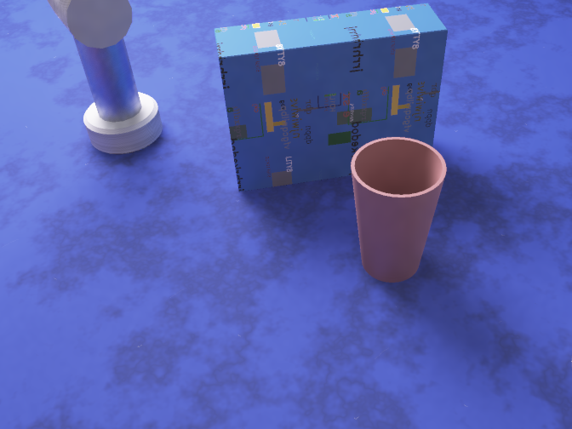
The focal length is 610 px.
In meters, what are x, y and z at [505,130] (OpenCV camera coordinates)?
(0.251, -0.096, 0.696)

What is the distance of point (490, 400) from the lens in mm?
458

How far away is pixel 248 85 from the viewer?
56.1 cm

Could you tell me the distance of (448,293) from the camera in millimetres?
533

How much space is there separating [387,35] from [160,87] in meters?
0.360

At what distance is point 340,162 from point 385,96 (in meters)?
0.086

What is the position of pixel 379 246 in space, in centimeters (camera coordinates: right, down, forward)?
(7.8, 2.7, 51.2)

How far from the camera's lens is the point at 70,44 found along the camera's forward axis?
2.961 feet

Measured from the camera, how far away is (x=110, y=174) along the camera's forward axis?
2.231ft

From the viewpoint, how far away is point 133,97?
686 mm

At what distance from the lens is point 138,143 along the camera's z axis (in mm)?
698

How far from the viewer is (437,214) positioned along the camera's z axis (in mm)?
605

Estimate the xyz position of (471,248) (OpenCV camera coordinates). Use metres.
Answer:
(0.174, 0.032, 0.569)

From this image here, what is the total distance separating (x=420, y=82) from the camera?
586mm

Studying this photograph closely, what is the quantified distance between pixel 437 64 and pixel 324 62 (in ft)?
0.358

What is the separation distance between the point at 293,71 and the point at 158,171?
0.208 metres
